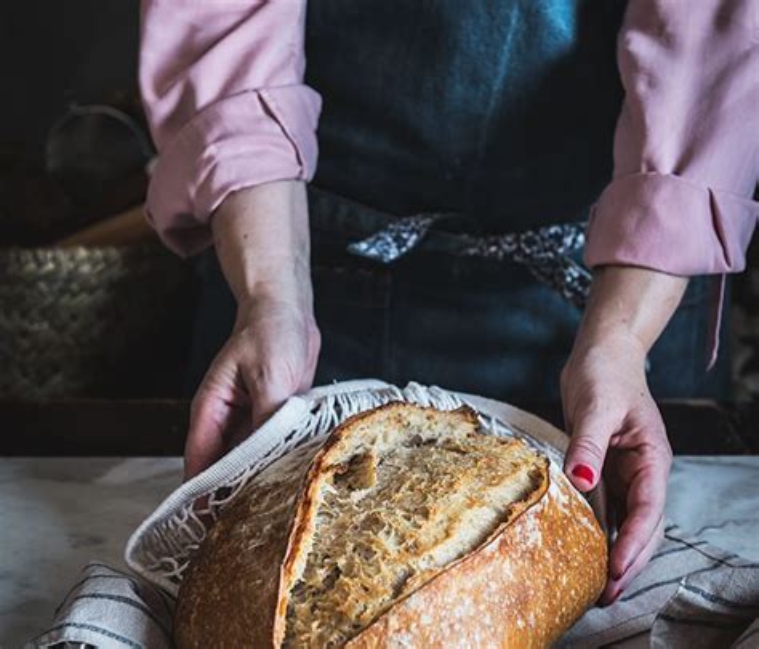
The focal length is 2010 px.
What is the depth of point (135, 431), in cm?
141.5
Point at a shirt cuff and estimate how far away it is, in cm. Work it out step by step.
Pixel: (231, 159)
Edges: (151, 221), (317, 93)
Size in the image = √((317 − 151)² + (221 − 93)²) = 210 px
Real size ≈ 13.3 cm
Distance = focal length × real size / size in the image = 2010 × 13.3 / 210 = 127.3 cm
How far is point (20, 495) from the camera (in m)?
1.306
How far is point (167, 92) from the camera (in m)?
1.306
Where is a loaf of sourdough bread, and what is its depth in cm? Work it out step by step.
Pixel: (396, 544)
Edges: (188, 569), (594, 521)
Size in the image = √((594 − 188)² + (569 − 521)²) = 409 px
Real size ≈ 21.1 cm
Distance = focal length × real size / size in the image = 2010 × 21.1 / 409 = 103.7 cm
